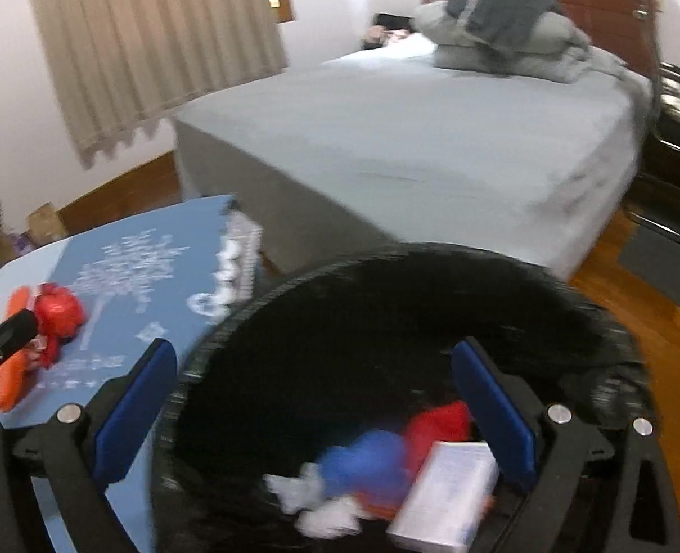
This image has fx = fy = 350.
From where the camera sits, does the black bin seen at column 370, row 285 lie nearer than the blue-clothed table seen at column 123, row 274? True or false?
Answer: true
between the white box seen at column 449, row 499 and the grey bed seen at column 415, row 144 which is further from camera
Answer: the grey bed
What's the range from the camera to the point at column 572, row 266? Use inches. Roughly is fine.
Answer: approx. 27 inches
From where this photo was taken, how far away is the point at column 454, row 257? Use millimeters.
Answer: approx. 283 millimeters
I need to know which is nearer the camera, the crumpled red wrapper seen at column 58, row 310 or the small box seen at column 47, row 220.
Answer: the crumpled red wrapper
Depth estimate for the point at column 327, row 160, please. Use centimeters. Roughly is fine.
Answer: approx. 64 centimeters
